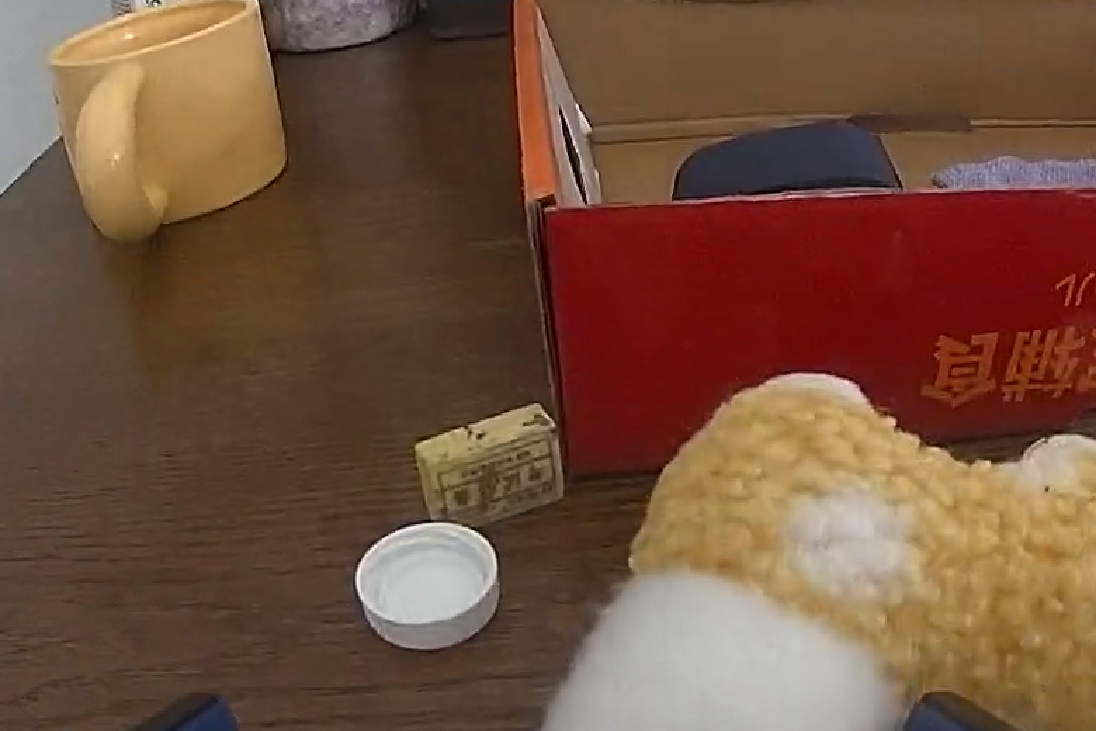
which is longer irl, the yellow mug or the white cap seen at (426, 581)
Format: JSON
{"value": "yellow mug"}
Toward which side of the frame must the box seen at (981, 314) be moved to get to the white cap seen at (426, 581)? Say left or right. Format: JSON
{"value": "left"}
what sideways direction should the yellow mug move in to be centred in the image horizontally? Format: JSON
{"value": "right"}
To reach the white cap seen at (426, 581), which is stationary, would the yellow mug move closer to the camera or farther from the camera? Format: JSON
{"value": "closer"}
which direction in depth does the yellow mug travel to get to the box seen at (981, 314): farther from the camera or closer to it? Format: JSON
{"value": "closer"}
Picture-wise, does getting the box seen at (981, 314) to the yellow mug require moving it down or up? Format: JSON
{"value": "up"}
